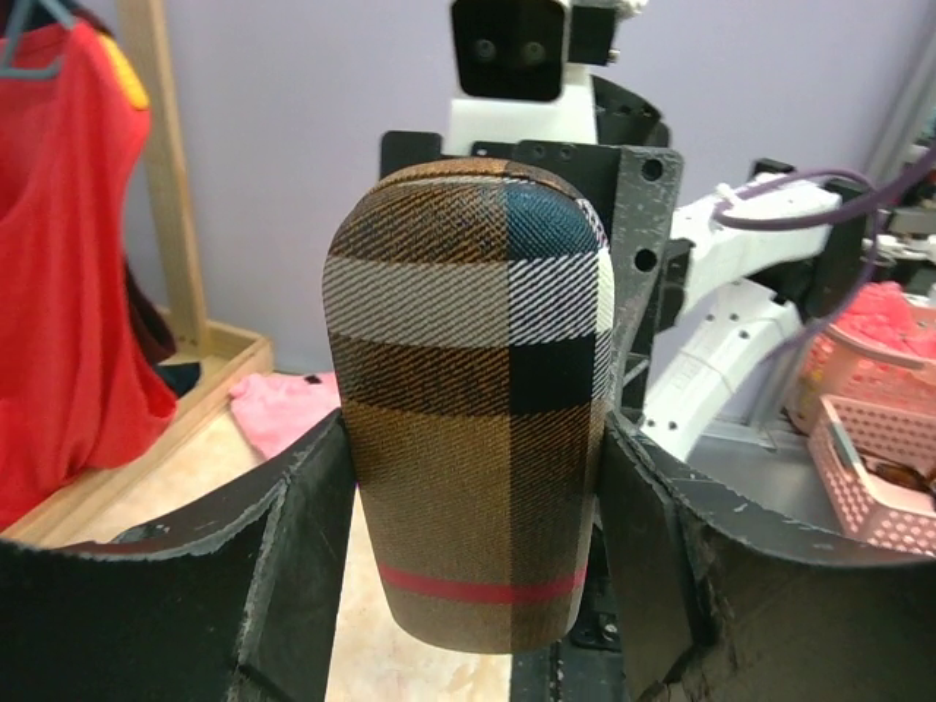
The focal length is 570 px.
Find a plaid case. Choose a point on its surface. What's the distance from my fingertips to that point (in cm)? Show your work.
Where the fingertips would meet: pixel (479, 425), depth ≈ 14.9 cm
Plaid case: pixel (470, 291), depth ≈ 10.8 cm
Ahead = object depth - fingertip depth = 10.8 - 14.9 = -4.1 cm
Right of the fingertips ≈ -0.2 cm
Down from the fingertips ≈ -3.0 cm
Total distance = √(ahead² + right² + down²) = √((-4.1)² + (-0.2)² + (-3.0)²) = 5.1 cm
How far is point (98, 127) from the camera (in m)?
0.383
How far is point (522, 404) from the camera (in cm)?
11.4
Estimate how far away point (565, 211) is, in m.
0.109
